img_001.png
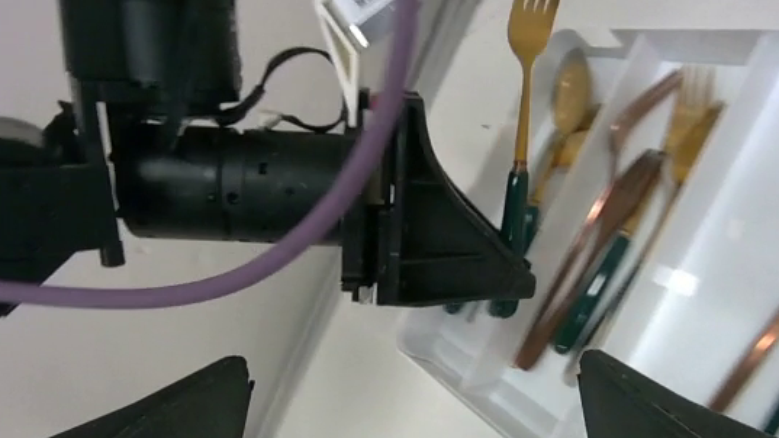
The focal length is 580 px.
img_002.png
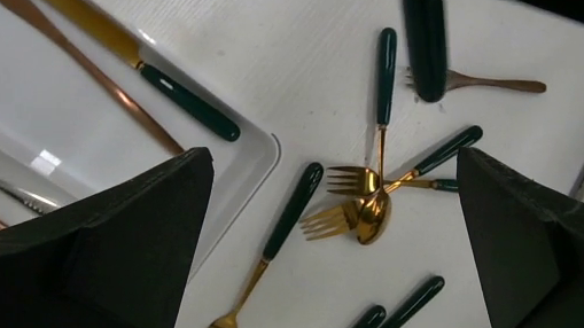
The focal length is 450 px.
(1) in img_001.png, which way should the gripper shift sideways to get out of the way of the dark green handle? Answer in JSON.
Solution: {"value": "left"}
